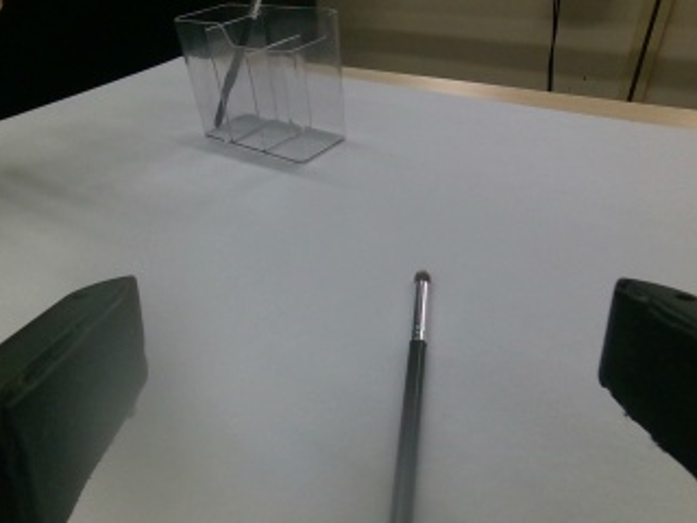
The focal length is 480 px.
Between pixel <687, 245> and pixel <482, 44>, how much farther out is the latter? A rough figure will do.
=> about 1.21 m
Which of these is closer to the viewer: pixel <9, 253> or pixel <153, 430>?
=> pixel <153, 430>
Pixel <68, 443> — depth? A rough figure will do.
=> about 0.06 m
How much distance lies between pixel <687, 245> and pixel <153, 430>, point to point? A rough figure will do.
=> about 0.28 m
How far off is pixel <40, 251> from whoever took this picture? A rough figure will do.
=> about 0.30 m
